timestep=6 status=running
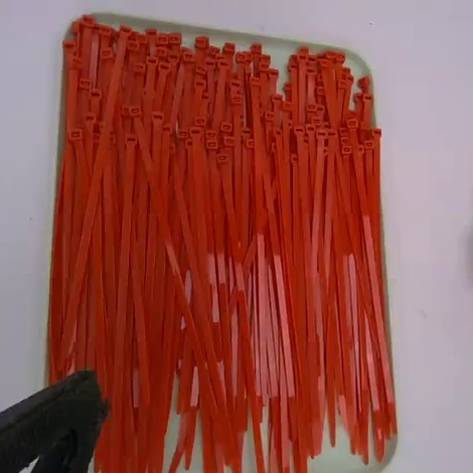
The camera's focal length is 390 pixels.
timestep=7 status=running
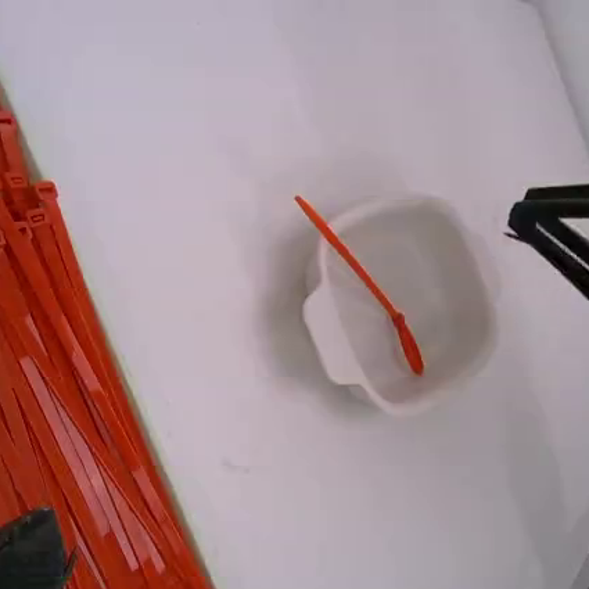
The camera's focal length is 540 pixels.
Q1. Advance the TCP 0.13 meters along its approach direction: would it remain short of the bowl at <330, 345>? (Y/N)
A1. Y.

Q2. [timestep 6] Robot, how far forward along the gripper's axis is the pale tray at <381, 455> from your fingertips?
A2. 0.144 meters ahead.

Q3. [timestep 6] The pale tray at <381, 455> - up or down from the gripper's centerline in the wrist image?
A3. In the picture, down.

